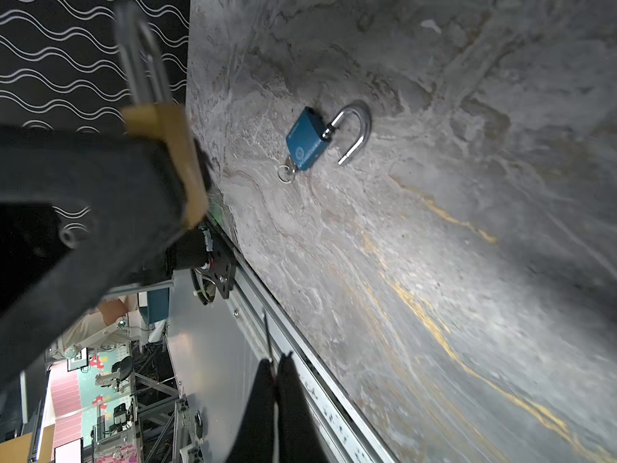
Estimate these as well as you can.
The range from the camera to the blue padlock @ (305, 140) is 21.6 cm.
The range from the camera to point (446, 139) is 15.0 cm.
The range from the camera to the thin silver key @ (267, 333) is 30.3 cm.
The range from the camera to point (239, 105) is 33.3 cm.
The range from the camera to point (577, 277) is 11.9 cm.
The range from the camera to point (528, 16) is 12.2 cm.
